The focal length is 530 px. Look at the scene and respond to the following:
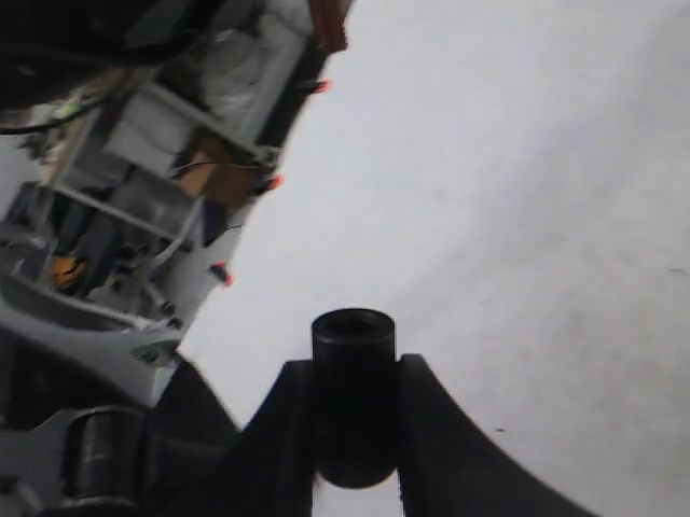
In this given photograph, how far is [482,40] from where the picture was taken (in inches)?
19.83

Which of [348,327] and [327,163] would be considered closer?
[348,327]

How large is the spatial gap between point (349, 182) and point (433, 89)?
5.01 inches

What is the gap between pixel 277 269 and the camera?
599 mm

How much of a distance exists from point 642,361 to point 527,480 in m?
0.266

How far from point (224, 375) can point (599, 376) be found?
40.4 cm

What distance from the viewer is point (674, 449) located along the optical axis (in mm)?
268

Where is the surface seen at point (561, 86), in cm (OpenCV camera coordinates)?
(16.6, -11.7, 41.6)

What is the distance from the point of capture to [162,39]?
0.174m

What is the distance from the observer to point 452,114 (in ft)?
1.615

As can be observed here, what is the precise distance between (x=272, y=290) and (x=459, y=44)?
12.77 inches

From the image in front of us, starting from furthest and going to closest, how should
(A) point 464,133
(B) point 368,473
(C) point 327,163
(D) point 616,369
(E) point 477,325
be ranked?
(C) point 327,163 > (A) point 464,133 > (E) point 477,325 > (D) point 616,369 > (B) point 368,473

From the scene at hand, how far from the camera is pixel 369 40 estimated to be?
654 millimetres

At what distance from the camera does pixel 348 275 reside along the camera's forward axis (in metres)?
0.507

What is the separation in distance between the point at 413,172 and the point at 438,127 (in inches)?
1.91

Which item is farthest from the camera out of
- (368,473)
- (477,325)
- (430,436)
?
(477,325)

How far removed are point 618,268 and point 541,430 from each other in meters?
0.109

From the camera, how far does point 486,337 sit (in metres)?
0.373

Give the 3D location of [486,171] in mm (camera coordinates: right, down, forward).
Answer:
(114, -53, 435)

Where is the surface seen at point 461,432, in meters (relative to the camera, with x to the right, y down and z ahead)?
(0.018, 0.032, 0.086)

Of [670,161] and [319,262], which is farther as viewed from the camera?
[319,262]

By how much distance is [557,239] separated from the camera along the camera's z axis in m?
0.364

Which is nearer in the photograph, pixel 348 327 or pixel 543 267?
pixel 348 327
